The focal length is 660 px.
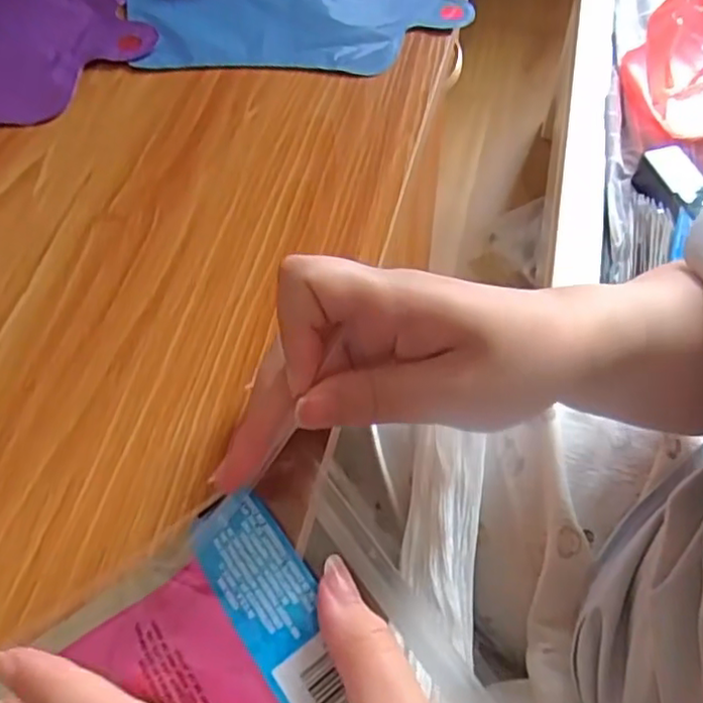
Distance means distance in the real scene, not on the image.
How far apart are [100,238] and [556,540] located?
33.3 cm

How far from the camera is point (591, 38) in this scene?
1.206m

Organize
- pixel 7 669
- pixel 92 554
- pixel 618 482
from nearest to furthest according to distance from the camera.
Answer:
1. pixel 7 669
2. pixel 92 554
3. pixel 618 482

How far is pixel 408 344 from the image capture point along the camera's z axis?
234 millimetres

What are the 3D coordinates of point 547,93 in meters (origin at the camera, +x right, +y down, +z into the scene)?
(0.457, -0.602, 1.474)

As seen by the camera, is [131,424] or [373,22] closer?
[131,424]

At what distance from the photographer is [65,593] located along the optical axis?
25.4 centimetres

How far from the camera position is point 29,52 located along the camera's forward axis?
1.346ft

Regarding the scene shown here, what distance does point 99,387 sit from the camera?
0.294 m

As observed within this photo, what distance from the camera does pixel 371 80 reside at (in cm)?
39.3

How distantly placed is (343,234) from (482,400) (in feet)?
0.443

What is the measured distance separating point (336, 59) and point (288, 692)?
338 mm

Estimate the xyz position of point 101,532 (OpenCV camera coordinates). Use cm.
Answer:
(-9.5, 6.8, 26.4)

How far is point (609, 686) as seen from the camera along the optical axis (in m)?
0.374

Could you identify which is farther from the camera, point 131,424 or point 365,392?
point 131,424

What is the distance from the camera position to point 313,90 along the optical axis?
15.26 inches

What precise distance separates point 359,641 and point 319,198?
21.9 cm

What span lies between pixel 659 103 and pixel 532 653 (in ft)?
2.306

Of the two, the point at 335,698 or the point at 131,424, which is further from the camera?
the point at 131,424

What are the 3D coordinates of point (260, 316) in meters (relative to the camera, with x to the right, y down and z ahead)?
(-0.042, -0.017, 0.310)

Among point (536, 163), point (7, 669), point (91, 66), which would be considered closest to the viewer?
point (7, 669)

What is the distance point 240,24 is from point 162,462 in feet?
0.968

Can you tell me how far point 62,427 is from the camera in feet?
0.932
